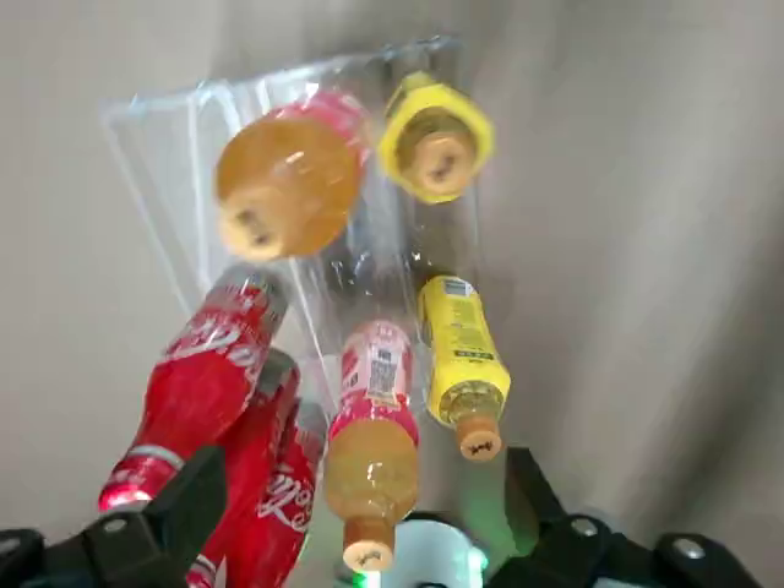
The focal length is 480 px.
how far ahead of the gripper tips is the small red cola bottle near (202,380) along its axis
Measure in cm.
8.5 cm

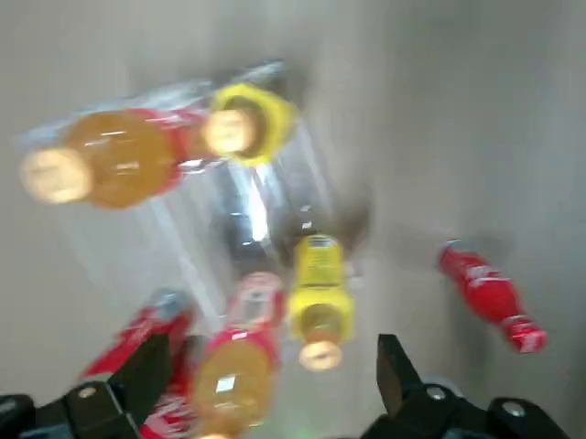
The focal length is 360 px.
how far ahead of the gripper tips is the small red cola bottle near (489,293) along its axis
Measure in cm.
21.3 cm

